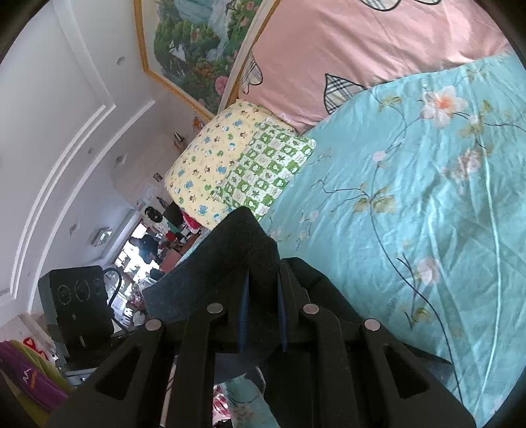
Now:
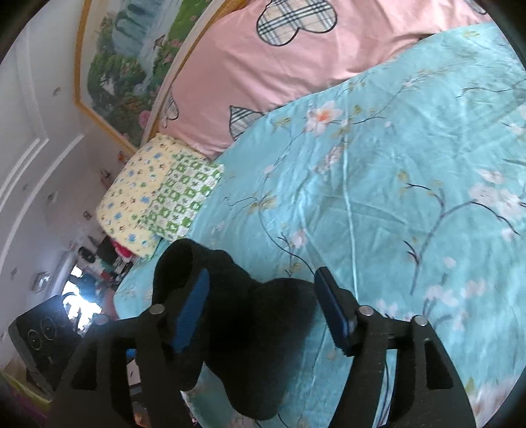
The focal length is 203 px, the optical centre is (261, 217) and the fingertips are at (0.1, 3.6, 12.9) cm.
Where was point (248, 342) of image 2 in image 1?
out of view
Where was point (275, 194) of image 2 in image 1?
[393, 194]
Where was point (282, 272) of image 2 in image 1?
[400, 313]
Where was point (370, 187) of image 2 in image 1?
[522, 229]
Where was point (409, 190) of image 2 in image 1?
out of view
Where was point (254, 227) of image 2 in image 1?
[364, 233]
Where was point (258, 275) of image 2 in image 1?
[364, 304]
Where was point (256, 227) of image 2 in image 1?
[367, 234]
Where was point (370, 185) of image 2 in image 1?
[522, 226]
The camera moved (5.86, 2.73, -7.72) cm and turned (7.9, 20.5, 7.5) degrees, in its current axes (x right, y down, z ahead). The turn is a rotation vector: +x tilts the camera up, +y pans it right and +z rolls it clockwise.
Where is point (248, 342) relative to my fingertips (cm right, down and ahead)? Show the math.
In image 1: out of view, so can't triangulate
Depth by eye ≈ 12.7 cm
Right of the camera ≈ -1.0 cm
Down from the camera ≈ 9.1 cm
From the fingertips = (right, down, depth) - fingertips = (-1.0, 9.1, 12.7) - (0.1, 3.6, 12.9) = (-1.1, 5.5, -0.2) cm
Between the fingers? no
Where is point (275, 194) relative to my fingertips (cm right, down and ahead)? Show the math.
In image 1: (393, 194)
Lens distortion: too large to triangulate
Depth by eye ≈ 36.0 cm
Right of the camera = (x - centre x) * depth / focal length = (275 - 261) * 36.0 / 203 = 2.5 cm
Down from the camera = (y - centre y) * depth / focal length = (194 - 217) * 36.0 / 203 = -4.1 cm
From the fingertips = (right, down, depth) - fingertips = (2.5, -4.1, 36.0) - (0.1, 3.6, 12.9) = (2.4, -7.7, 23.1) cm
Between the fingers? no
